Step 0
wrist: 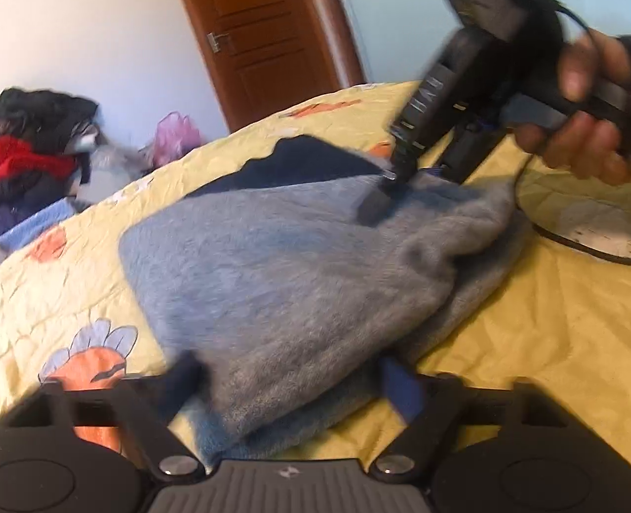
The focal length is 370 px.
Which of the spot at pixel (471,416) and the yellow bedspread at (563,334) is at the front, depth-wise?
the spot at pixel (471,416)

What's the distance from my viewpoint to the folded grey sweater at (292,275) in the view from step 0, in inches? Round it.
7 inches

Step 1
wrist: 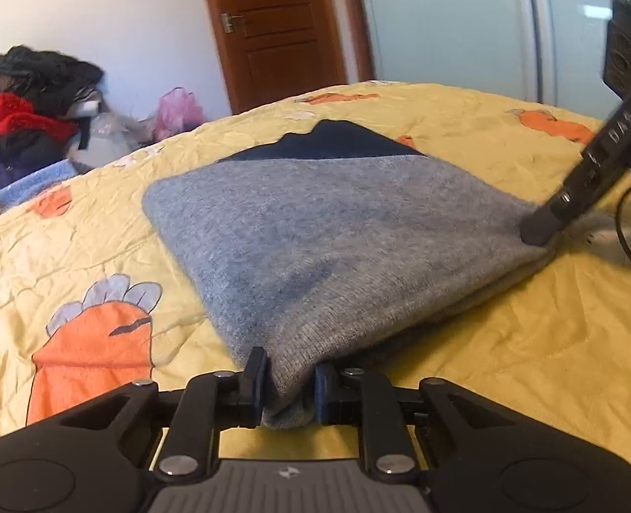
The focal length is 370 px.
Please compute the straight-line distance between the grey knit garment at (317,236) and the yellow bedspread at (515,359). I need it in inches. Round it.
5 inches

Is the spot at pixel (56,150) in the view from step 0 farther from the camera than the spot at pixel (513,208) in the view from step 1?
yes

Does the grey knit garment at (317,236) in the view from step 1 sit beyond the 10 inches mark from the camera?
no

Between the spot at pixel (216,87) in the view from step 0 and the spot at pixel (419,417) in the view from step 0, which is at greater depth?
the spot at pixel (216,87) in the view from step 0

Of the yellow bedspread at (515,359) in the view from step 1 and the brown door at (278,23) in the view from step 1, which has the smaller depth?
the yellow bedspread

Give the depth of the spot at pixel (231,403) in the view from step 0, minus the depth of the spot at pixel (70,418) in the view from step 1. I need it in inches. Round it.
2 inches

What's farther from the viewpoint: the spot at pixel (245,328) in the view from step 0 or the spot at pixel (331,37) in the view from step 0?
the spot at pixel (331,37) in the view from step 0

